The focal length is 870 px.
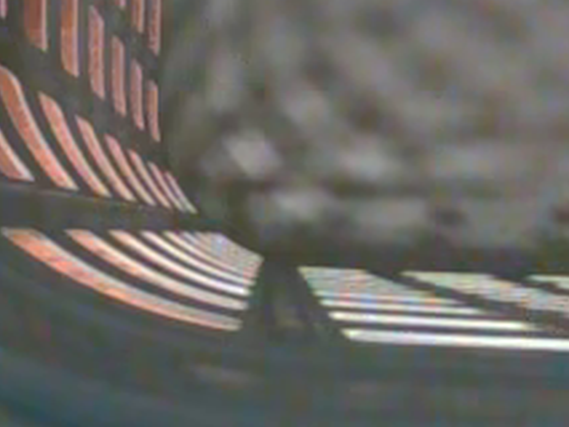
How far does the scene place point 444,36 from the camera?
11.99 inches

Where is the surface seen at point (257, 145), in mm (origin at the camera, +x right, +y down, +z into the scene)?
(-10, -23, 297)

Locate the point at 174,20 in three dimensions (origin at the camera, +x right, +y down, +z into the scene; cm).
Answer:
(-3.8, -6.6, 29.8)

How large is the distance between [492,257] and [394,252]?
31mm

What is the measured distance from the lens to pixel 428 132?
30.1 centimetres

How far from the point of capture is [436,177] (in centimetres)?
29.9

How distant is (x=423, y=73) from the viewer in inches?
11.93

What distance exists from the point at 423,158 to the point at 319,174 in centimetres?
3.4

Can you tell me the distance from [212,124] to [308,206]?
0.042 metres

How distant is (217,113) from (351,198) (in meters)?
0.053

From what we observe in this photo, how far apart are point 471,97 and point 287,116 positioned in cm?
5.9

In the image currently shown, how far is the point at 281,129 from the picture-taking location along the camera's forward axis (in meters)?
0.298

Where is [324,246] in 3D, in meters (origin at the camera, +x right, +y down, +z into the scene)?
(0.012, 0.011, 0.295)

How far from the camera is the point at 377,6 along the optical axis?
0.305m

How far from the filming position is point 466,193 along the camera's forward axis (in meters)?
0.299

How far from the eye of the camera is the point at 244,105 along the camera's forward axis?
298 mm

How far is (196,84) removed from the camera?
0.973ft
